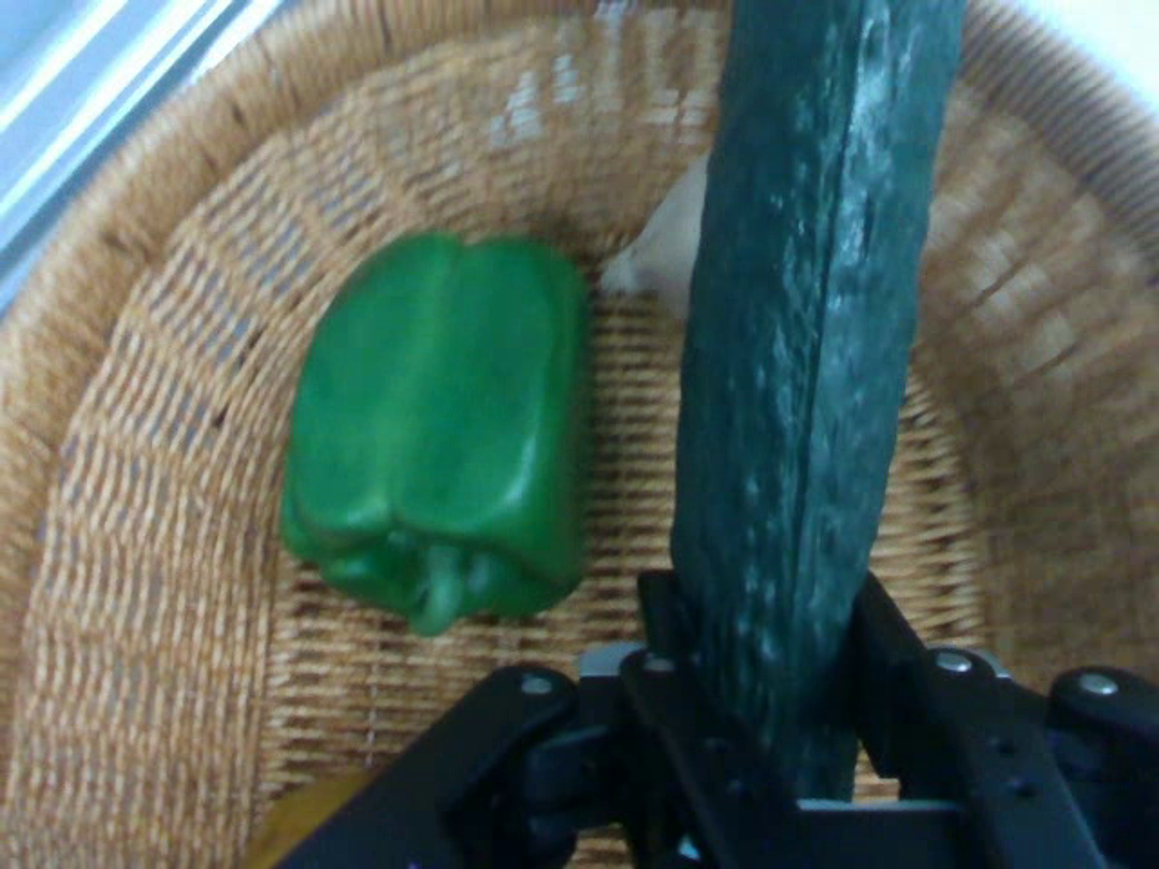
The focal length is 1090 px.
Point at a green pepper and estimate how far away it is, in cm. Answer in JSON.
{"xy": [437, 457], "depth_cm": 22.0}
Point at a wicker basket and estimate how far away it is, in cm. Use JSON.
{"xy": [187, 678], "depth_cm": 26.3}
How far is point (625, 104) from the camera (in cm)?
28.1
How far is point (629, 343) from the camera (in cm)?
28.7
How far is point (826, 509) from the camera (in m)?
0.146
